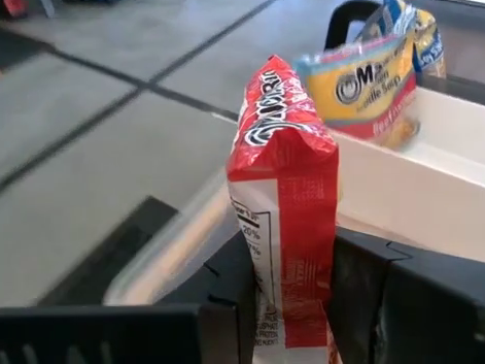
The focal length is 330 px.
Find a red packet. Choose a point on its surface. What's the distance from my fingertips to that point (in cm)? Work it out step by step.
Where the fingertips would meet: pixel (285, 240), depth ≈ 11.0 cm
Red packet: pixel (284, 216), depth ≈ 7.7 cm
Ahead = object depth - fingertip depth = 7.7 - 11.0 = -3.3 cm
Right of the fingertips ≈ -0.3 cm
Down from the fingertips ≈ -1.1 cm
Distance = sqrt(ahead^2 + right^2 + down^2) = sqrt((-3.3)^2 + (-0.3)^2 + (-1.1)^2) = 3.5 cm
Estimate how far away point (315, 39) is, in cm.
231.5
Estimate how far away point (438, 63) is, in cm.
35.6
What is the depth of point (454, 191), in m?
0.20
